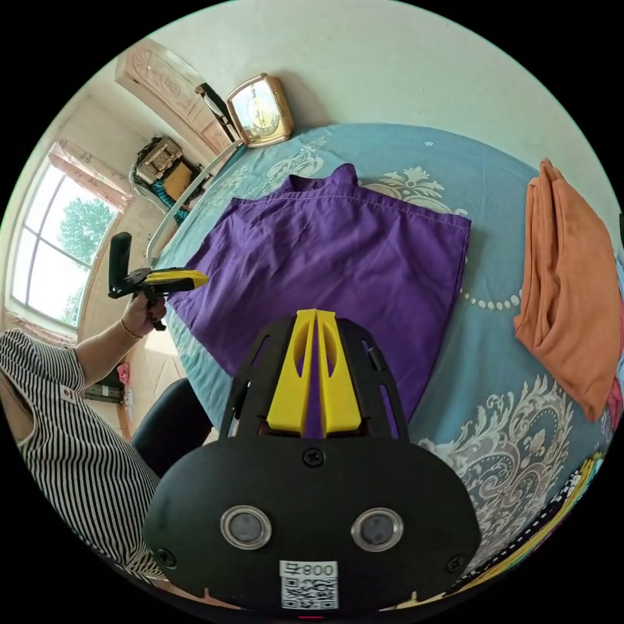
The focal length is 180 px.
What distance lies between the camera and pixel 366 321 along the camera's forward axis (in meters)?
0.264

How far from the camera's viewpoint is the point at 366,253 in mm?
290

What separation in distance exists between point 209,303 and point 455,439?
20.64 inches

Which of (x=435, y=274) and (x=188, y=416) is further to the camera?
(x=188, y=416)

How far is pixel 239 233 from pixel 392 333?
0.446 m

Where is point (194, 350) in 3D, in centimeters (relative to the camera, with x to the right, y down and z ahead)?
(-32.8, 9.1, 42.7)

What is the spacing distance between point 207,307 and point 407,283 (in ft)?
1.333

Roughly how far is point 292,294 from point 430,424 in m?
0.300

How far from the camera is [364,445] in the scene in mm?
47

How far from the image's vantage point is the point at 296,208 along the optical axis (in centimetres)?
37.8

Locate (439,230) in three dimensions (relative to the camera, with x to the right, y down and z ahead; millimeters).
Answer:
(207, -144, 242)

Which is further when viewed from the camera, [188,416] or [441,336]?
[188,416]

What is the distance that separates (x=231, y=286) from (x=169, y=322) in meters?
0.374

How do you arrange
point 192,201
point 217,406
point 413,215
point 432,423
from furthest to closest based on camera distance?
point 192,201, point 217,406, point 413,215, point 432,423

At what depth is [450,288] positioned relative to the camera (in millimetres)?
224

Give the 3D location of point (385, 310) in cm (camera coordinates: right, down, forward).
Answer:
(10.4, -1.0, 25.7)

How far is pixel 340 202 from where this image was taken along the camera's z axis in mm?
315

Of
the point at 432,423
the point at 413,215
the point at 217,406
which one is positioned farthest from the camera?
the point at 217,406

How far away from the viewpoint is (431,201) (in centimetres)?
28.2

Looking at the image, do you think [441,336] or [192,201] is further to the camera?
[192,201]

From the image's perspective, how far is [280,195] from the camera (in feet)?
1.378

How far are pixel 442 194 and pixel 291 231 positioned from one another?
0.340 meters

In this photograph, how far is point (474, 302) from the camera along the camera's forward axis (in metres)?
0.213
